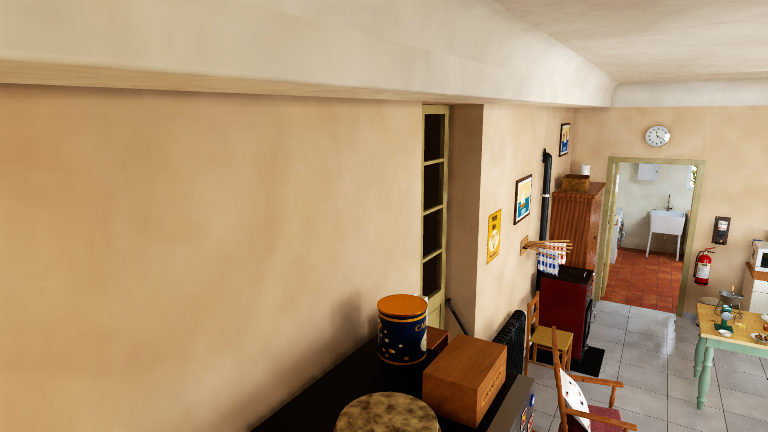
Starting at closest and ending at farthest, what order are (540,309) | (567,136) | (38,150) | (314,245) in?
(38,150)
(314,245)
(540,309)
(567,136)

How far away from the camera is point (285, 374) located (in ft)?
5.508

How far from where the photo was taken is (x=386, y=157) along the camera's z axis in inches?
83.84

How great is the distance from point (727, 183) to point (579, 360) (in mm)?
3033

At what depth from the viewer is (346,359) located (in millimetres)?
1929

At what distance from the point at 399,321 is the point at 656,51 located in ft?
8.087

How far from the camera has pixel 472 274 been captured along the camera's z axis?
3486mm

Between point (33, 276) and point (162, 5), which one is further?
point (33, 276)

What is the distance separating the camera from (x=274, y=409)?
1648 mm

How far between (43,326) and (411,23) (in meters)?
1.177

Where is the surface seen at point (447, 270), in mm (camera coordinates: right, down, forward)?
(507, 435, 3594)

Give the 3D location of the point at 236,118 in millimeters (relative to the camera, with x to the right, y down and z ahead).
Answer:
(-446, -295, 1359)

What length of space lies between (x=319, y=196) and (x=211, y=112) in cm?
56.0

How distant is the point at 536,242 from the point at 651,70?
1.923 m

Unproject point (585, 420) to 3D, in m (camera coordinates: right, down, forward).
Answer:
(1.480, 1.502, 3.304)

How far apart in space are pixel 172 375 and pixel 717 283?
683.5 centimetres

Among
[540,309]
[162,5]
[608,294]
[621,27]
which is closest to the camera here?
[162,5]

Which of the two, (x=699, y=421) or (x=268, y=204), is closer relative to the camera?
(x=268, y=204)

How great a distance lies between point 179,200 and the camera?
48.25 inches

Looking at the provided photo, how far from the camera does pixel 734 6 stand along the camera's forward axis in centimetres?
164.9

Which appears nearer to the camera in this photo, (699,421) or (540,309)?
(699,421)

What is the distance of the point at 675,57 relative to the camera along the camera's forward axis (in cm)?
319.1

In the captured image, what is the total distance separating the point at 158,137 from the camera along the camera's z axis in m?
1.155
